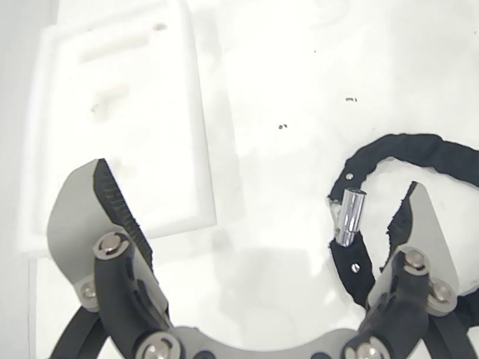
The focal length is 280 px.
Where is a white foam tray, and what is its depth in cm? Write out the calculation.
Location: (116, 88)
Opposite edges: (27, 132), (202, 111)
Span in the image = √((202 - 27)² + (132 - 111)²) = 176 px
Physical span ≈ 20.7 cm
Depth = focal length × physical span / span in the image = 280 × 20.7 / 176 = 32.9 cm
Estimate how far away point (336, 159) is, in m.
0.288
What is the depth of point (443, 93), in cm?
29.0
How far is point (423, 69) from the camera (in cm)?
30.2
